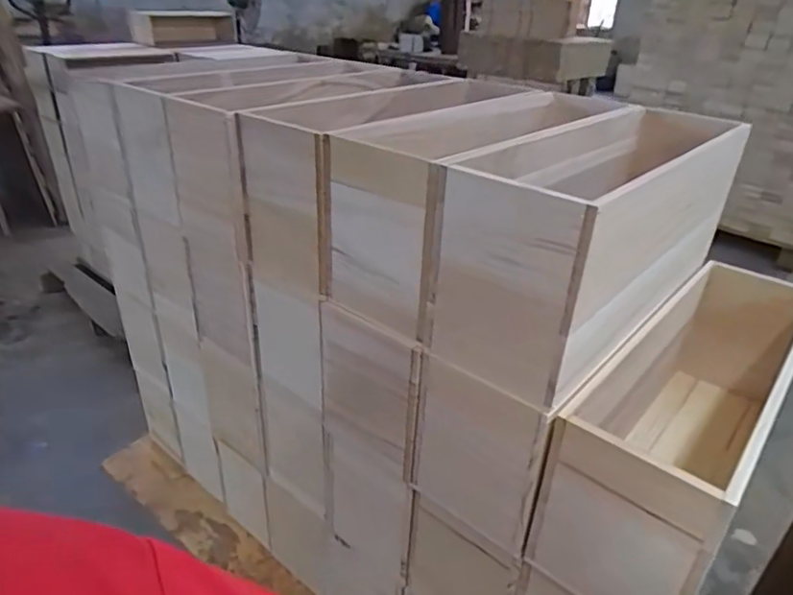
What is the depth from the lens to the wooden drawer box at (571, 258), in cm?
53.8
